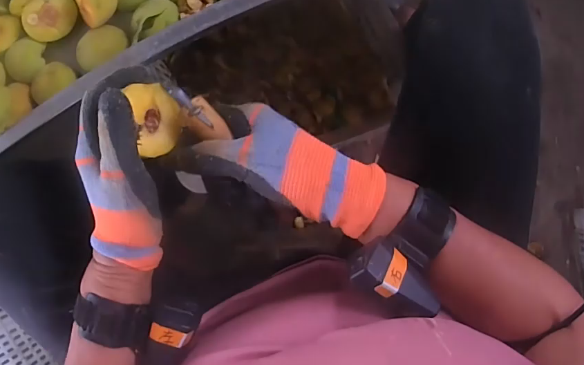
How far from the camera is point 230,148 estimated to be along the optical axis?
0.287m

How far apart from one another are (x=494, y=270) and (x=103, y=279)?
286 millimetres

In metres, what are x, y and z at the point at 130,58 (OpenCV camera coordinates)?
(-0.145, -0.125, 0.377)

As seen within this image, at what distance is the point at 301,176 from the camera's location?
279 mm

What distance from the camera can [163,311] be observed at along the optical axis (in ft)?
0.975

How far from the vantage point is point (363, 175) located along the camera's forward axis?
288 mm

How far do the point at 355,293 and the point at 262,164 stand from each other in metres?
0.119

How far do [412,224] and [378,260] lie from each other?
4.1 centimetres

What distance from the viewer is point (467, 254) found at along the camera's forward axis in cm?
28.5

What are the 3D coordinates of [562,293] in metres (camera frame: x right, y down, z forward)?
(0.219, 0.068, 0.281)

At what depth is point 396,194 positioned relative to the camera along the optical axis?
0.949ft

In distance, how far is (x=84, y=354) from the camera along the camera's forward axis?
0.287 m

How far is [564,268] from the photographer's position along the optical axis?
0.864 metres

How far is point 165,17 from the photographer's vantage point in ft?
1.304

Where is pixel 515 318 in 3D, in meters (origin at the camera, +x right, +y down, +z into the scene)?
(0.169, 0.086, 0.272)
